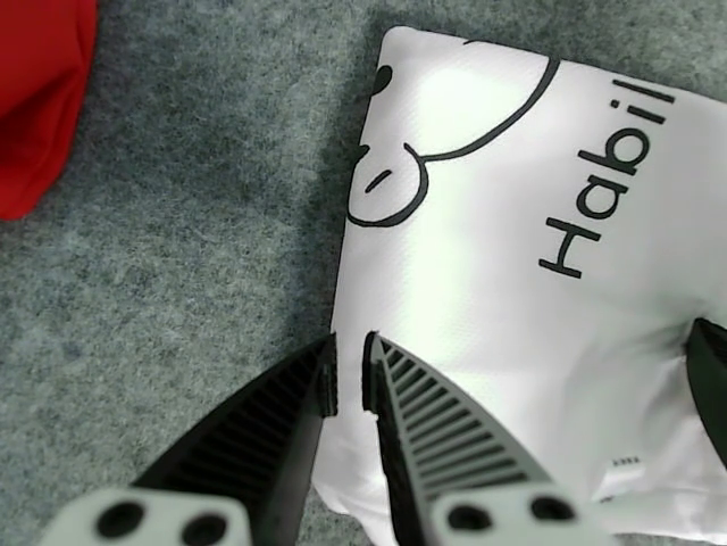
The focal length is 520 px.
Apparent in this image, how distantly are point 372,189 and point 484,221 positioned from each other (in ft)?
0.119

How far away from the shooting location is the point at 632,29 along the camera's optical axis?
17.5 cm

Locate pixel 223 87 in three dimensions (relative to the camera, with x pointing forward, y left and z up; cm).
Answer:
(16.9, 4.3, 5.9)

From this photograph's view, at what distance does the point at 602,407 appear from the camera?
16.4 cm

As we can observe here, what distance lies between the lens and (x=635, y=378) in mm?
165

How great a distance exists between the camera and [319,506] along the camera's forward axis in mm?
180

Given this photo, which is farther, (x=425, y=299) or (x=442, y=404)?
(x=425, y=299)

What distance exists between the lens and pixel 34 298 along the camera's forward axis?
0.558 feet

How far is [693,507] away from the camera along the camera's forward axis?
166mm

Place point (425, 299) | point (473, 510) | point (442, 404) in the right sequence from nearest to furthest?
1. point (473, 510)
2. point (442, 404)
3. point (425, 299)

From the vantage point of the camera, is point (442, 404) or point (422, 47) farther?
point (422, 47)

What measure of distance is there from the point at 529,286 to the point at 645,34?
0.097 metres

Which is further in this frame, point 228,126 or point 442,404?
point 228,126

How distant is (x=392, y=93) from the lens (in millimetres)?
160

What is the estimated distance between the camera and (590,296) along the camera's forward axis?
161 mm

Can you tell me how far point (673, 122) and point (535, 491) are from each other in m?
0.133

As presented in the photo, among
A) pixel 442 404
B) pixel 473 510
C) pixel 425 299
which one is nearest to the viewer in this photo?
pixel 473 510

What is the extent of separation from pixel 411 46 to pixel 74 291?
0.134 m

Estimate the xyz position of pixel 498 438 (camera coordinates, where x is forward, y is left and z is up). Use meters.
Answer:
(0.091, -0.025, -0.030)

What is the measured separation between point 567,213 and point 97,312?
6.10 inches

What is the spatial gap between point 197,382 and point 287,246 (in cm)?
5.6

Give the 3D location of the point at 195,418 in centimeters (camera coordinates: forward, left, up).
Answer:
(17.7, 5.4, -5.1)

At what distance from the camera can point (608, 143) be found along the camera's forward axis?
160 millimetres
